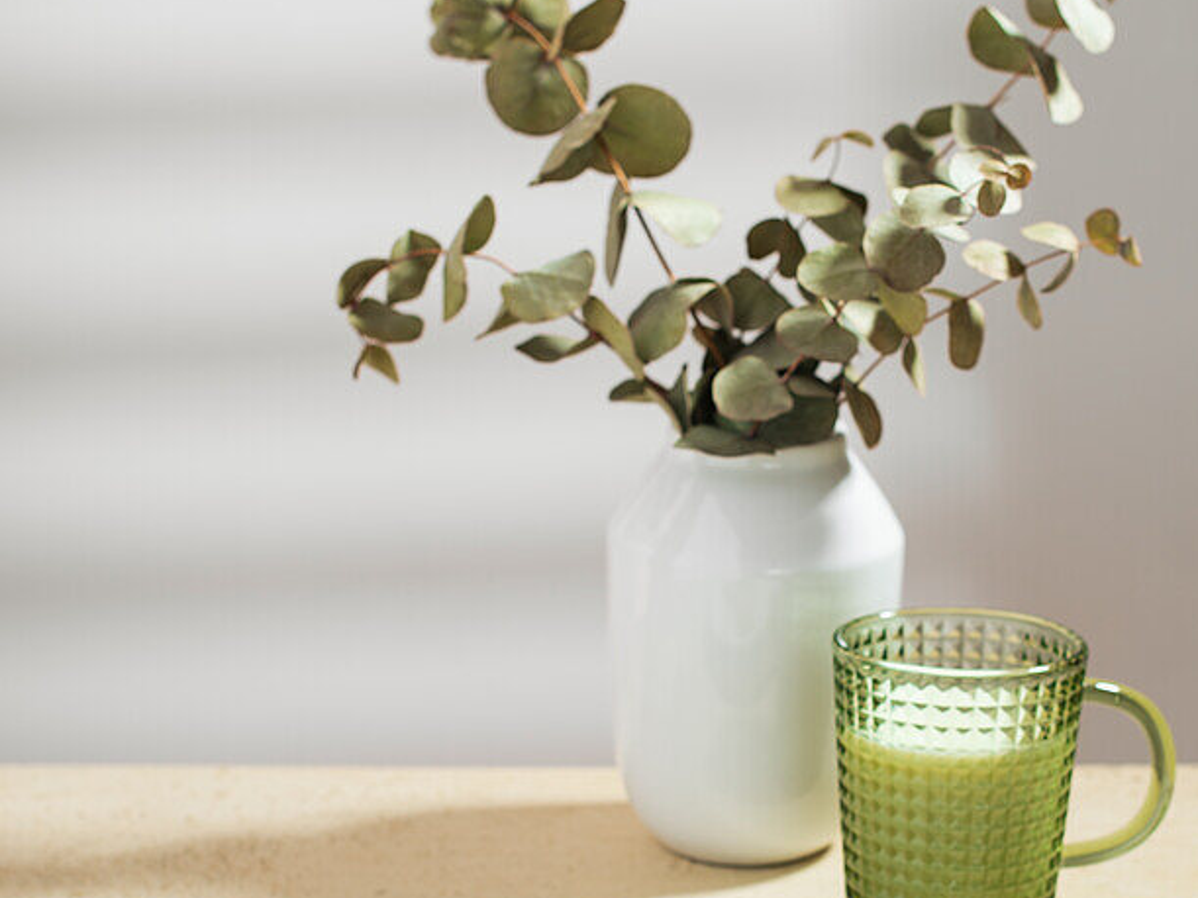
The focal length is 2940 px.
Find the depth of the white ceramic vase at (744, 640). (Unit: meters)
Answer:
around 1.107 m
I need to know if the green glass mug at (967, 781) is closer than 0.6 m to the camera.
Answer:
no
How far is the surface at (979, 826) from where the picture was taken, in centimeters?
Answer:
around 102.2 cm
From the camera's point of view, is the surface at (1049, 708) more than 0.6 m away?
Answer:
yes
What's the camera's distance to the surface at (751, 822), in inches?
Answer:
around 44.8 in
